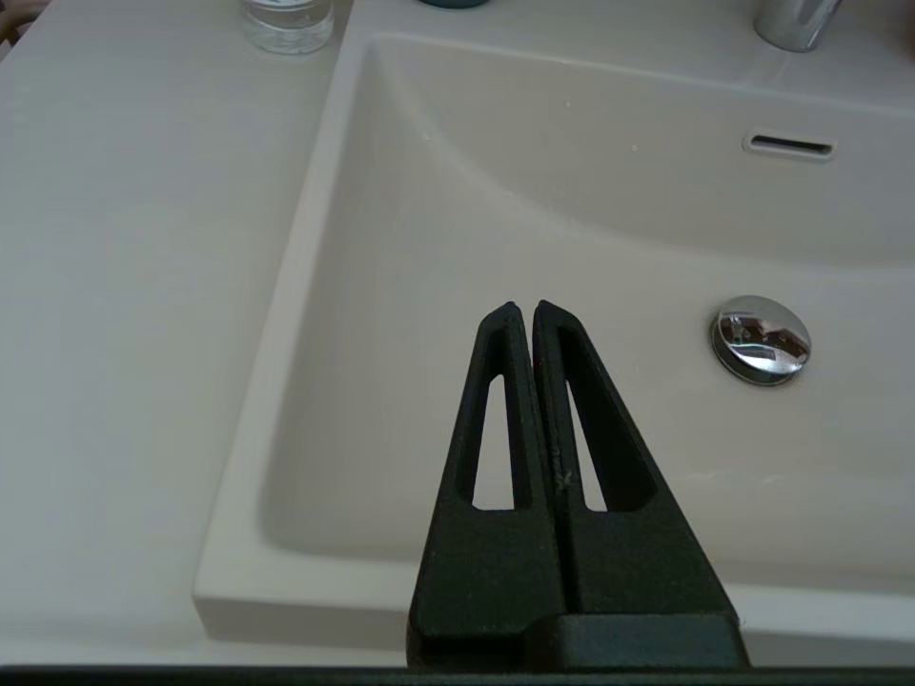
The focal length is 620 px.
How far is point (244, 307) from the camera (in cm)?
34.9
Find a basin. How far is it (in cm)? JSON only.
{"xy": [541, 168], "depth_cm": 44.8}
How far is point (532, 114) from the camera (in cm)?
42.3
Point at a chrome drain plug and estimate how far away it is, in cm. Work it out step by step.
Position in the image: (758, 332)
Edges: (716, 314), (803, 366)
Size in the image = sqrt((803 - 716)^2 + (366 - 314)^2) = 101 px
Real size: about 6.8 cm
Distance = focal length * real size / size in the image = 620 * 6.8 / 101 = 41.7 cm
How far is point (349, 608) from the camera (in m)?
0.20
